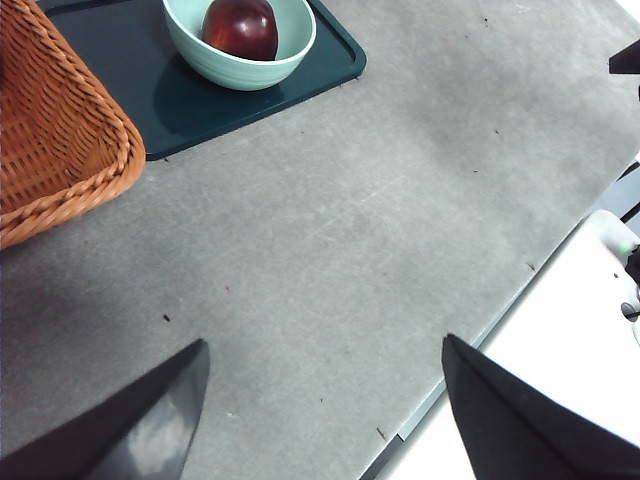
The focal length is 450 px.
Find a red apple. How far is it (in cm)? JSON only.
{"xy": [238, 27], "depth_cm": 34.5}
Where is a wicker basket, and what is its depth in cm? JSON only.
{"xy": [72, 154], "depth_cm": 29.3}
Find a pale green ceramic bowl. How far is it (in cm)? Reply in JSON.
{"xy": [232, 72], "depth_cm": 34.7}
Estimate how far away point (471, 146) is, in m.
0.469
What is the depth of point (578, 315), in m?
0.410
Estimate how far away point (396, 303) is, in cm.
35.3
